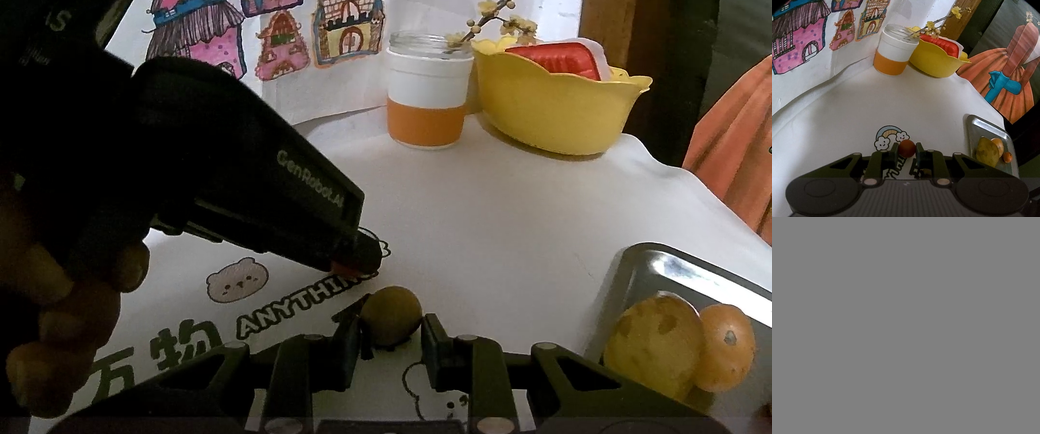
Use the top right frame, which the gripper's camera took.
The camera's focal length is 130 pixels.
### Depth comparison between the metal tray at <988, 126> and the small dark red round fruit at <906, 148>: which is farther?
metal tray

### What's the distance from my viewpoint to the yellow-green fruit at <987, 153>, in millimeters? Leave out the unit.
181

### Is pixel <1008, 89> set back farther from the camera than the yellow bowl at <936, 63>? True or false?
True.

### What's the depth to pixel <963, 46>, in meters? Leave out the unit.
0.545

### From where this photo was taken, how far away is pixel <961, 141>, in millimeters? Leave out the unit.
232

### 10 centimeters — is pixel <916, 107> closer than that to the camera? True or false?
False.

